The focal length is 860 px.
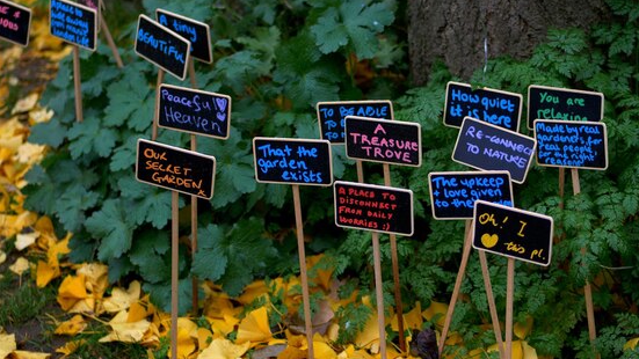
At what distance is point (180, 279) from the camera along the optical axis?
3.75m

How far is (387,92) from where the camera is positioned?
4.18 metres

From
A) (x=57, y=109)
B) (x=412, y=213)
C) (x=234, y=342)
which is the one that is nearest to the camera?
(x=412, y=213)

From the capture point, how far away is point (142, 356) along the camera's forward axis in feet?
11.5

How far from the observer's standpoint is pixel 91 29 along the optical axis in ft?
13.2

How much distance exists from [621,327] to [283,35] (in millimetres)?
2350

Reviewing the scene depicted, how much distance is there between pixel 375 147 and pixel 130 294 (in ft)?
4.70

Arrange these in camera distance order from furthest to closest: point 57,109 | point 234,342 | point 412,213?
point 57,109 → point 234,342 → point 412,213

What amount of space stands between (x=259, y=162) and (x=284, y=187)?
602 mm

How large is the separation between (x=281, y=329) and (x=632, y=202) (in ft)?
4.81

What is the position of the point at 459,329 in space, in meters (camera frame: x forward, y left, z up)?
(3.30, -0.54, -0.57)

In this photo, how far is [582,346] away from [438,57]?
1.47 meters

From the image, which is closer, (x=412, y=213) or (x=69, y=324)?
(x=412, y=213)

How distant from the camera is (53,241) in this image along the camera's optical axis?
4.22m

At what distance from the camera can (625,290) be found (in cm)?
330

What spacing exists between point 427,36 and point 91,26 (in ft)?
5.14

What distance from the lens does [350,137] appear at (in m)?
3.13

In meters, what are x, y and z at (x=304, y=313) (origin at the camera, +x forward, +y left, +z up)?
(3.29, 0.06, -0.51)

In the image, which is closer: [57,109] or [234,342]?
[234,342]

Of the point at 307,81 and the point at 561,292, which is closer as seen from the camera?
the point at 561,292

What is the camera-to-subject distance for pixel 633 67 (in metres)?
3.58

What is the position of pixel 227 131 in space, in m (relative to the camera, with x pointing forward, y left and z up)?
(3.35, 0.35, 0.19)

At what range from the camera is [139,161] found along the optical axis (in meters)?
3.16
